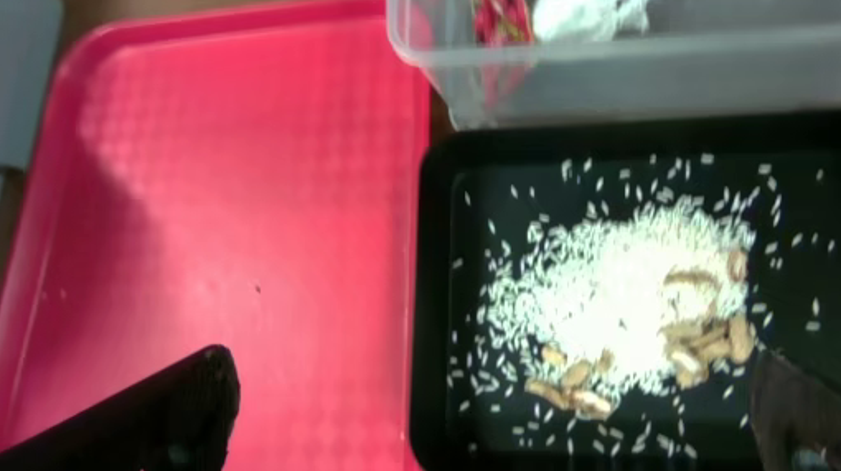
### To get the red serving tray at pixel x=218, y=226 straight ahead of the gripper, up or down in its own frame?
down

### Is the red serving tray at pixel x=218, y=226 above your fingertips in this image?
yes

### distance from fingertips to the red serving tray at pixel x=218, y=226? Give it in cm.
32.6

